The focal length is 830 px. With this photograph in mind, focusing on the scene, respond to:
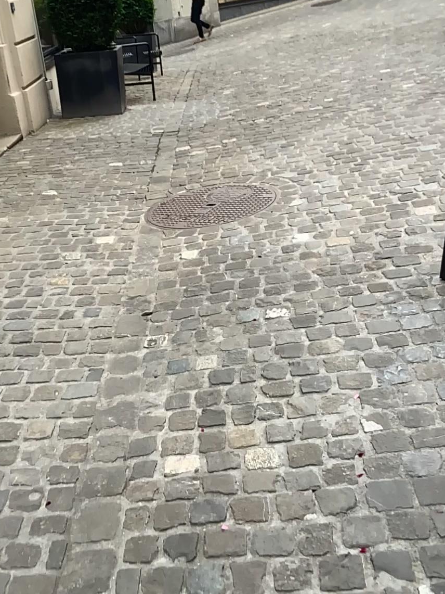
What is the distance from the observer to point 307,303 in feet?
9.81

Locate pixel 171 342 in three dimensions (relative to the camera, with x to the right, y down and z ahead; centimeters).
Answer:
(-18, 16, 289)

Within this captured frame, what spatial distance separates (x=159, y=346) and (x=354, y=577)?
1219 millimetres

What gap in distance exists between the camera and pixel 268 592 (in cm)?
184

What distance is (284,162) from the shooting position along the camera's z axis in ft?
15.4

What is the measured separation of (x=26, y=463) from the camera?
7.66ft

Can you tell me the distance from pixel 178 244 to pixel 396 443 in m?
1.81

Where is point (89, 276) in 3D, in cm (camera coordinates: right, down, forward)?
(-57, -9, 354)

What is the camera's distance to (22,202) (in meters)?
4.62

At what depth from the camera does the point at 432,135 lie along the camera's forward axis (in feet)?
15.4

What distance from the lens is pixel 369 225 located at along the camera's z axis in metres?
3.59

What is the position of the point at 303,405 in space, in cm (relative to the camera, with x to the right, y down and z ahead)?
(23, 30, 241)

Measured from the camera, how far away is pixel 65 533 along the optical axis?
6.81ft

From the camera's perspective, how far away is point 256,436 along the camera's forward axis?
232cm

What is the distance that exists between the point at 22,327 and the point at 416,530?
173 centimetres
